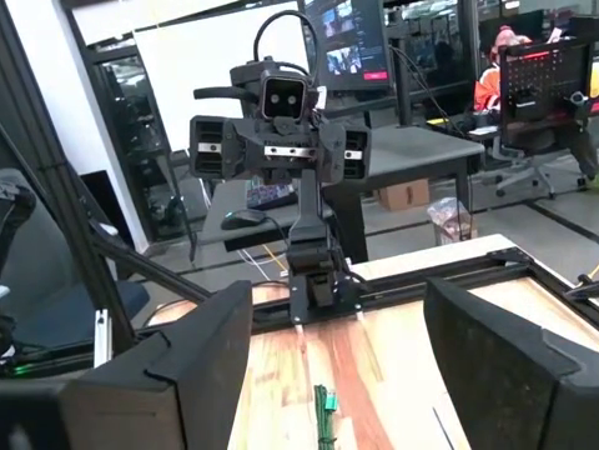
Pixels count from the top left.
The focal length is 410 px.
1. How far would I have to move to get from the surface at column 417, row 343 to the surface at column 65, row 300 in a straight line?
I'd say 169.7 cm.
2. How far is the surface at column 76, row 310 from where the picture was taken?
The surface at column 76, row 310 sits about 167.1 cm away.
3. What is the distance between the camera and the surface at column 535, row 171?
Roughly 331.1 cm.
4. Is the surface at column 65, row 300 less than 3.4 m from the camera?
Yes
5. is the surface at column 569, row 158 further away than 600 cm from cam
No
